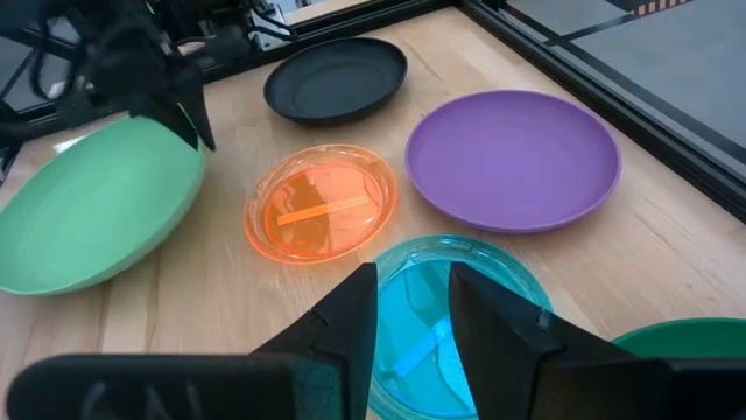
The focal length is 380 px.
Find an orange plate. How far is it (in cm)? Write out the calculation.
Location: (319, 209)
Opposite edges: (247, 237), (390, 171)
Size in the image = √((390 − 247)² + (237 − 171)²) = 157 px
True size ≈ 16.1 cm
Distance = focal length × true size ÷ size in the image = 380 × 16.1 ÷ 157 = 39.0 cm
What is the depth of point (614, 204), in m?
0.333
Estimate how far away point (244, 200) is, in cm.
41.4
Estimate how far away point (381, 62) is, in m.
0.538
